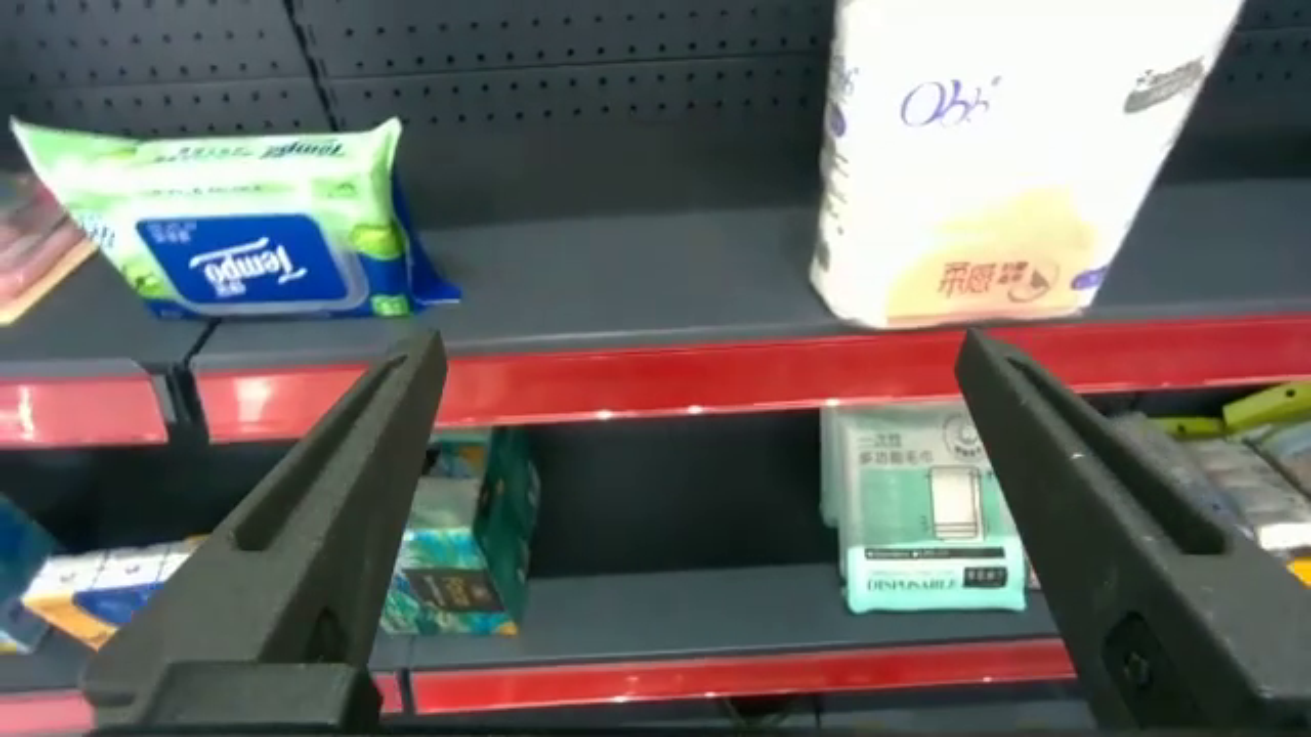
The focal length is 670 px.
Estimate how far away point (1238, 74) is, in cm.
55.1
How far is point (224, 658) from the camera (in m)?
0.066
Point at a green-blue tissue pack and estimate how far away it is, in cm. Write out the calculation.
Location: (236, 215)
Endpoints: (234, 316), (235, 138)
Size in the image = sqrt((235 - 234)**2 + (316 - 138)**2) = 178 px
Actual size ~ 9.6 cm
Depth = focal length * actual size / size in the image = 670 * 9.6 / 178 = 36.1 cm
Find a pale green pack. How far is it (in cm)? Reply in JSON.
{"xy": [933, 533], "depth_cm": 64.4}
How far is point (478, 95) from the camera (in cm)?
53.2
